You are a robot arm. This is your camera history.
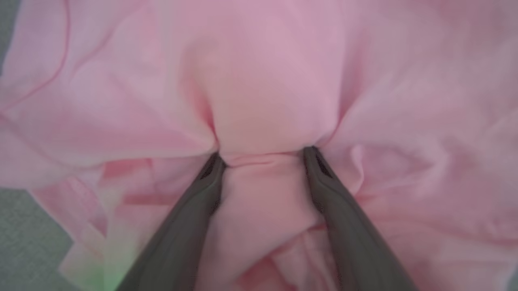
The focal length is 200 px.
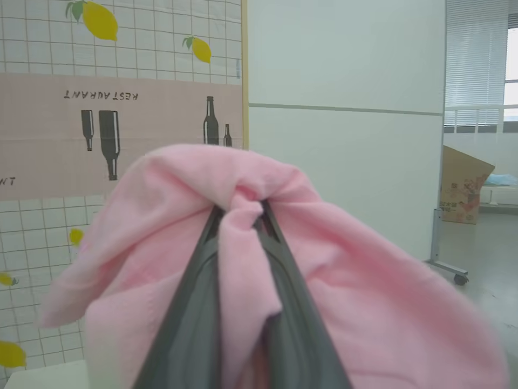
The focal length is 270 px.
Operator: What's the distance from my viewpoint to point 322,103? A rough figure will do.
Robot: 108 cm.
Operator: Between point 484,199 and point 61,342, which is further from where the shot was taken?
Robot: Point 484,199.
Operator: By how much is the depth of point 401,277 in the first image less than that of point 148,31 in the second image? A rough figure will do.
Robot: 57 cm.
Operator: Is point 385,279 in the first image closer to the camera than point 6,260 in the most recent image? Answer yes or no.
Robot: Yes.
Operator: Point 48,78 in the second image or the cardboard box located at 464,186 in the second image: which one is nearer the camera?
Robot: Point 48,78 in the second image.
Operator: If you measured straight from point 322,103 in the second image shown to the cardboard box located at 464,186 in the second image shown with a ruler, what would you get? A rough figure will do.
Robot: 219 cm.
